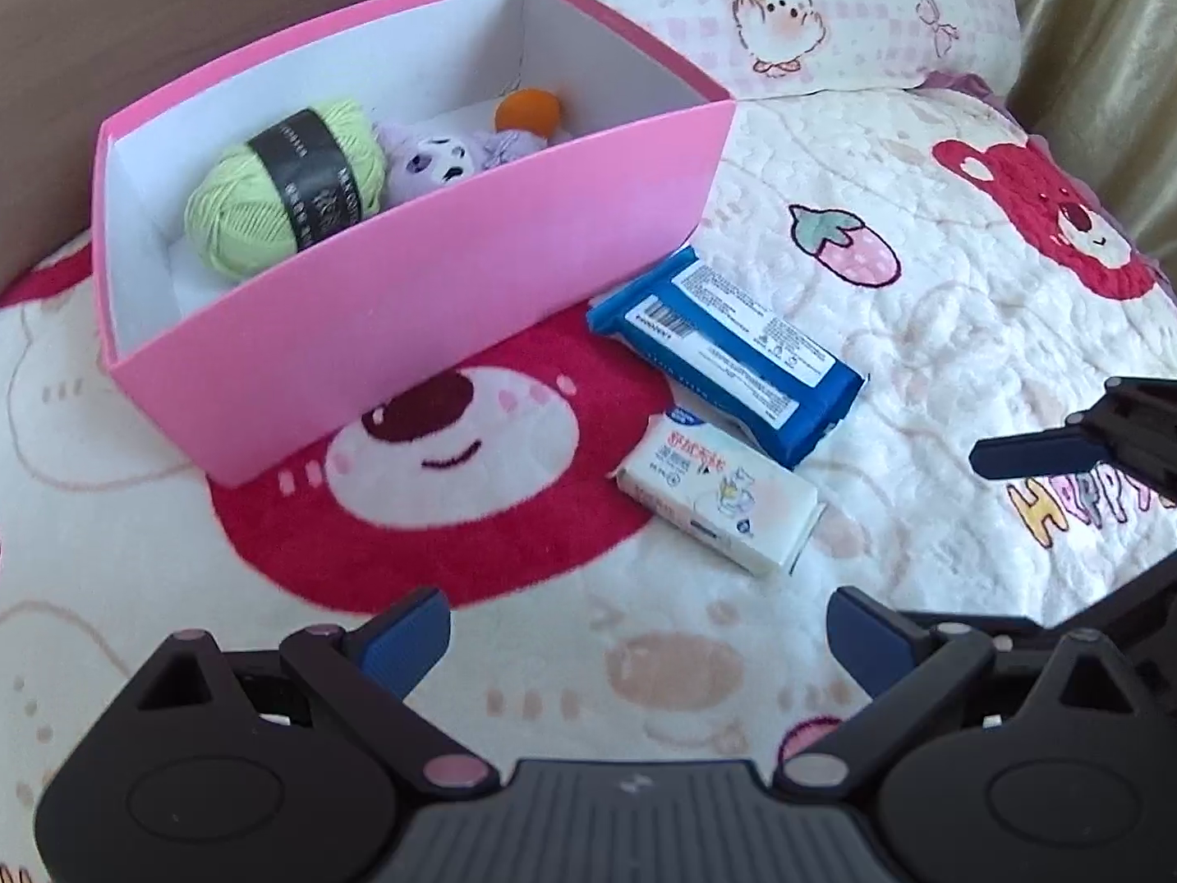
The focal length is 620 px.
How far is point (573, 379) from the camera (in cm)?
29.0
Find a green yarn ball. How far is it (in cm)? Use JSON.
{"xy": [287, 186], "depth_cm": 25.2}
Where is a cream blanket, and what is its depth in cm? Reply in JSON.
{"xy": [957, 287], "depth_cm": 35.7}
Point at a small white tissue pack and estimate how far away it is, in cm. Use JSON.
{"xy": [720, 492], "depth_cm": 25.2}
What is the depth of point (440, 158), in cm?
29.7
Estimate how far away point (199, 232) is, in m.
0.248
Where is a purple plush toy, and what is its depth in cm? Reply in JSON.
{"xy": [440, 159], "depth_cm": 29.6}
